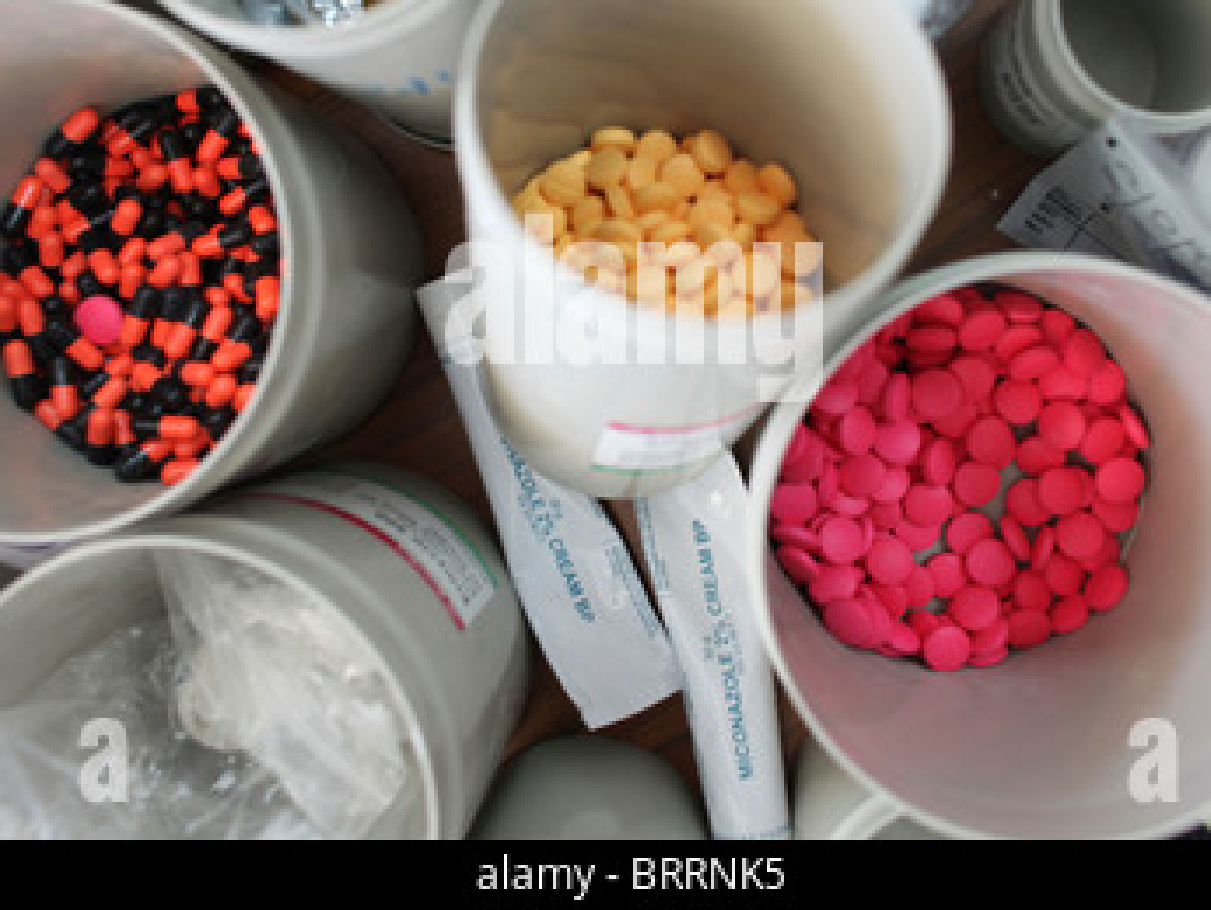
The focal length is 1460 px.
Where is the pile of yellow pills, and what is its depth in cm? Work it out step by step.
Position in the image: (677, 222)
Edges: (526, 183), (820, 260)
Size in the image = √((820 - 526)² + (260 - 183)²) = 304 px
True size ≈ 6.6 cm
Depth = focal length · true size / size in the image = 1460 · 6.6 / 304 = 31.7 cm
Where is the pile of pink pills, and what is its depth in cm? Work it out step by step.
Position in the image: (964, 484)
Edges: (831, 631), (1097, 337)
Size in the image = √((1097 - 831)² + (631 - 337)²) = 396 px
True size ≈ 9.6 cm
Depth = focal length · true size / size in the image = 1460 · 9.6 / 396 = 35.4 cm
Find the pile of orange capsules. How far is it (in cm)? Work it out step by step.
Position in the image: (138, 281)
Edges: (117, 474), (166, 96)
Size in the image = √((166 - 117)² + (474 - 96)²) = 381 px
True size ≈ 9.2 cm
Depth = focal length · true size / size in the image = 1460 · 9.2 / 381 = 35.3 cm
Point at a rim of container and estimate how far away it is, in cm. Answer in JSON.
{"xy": [995, 274], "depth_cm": 27.8}
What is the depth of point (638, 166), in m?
0.326
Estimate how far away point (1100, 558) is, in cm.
35.2
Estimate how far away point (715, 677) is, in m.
0.358
